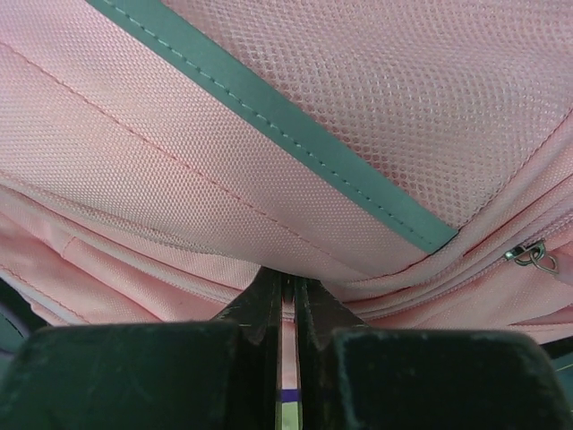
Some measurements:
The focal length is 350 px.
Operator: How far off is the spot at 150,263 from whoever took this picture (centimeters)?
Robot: It's about 12.9 centimeters away.
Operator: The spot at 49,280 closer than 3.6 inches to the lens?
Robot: no
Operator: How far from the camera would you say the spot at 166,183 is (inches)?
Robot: The depth is 3.8 inches.
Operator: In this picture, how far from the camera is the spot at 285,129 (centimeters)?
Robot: Around 8.5 centimeters.
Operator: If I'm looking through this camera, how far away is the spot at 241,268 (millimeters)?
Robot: It's about 127 millimeters away.
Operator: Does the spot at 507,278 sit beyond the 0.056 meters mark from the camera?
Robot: yes
